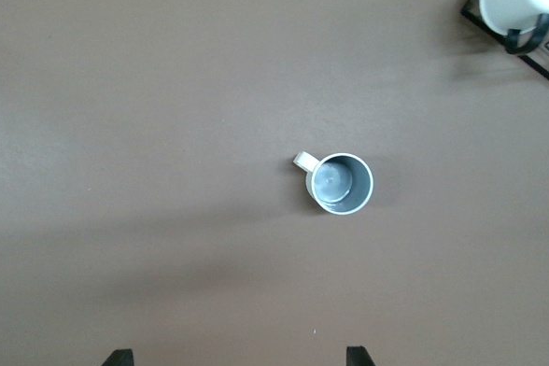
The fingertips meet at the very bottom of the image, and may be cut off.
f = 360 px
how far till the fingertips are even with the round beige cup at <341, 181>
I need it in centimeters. About 41.5 centimeters.
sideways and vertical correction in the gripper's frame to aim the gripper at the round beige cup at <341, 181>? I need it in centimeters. Right 13.3 centimeters, up 7.5 centimeters.
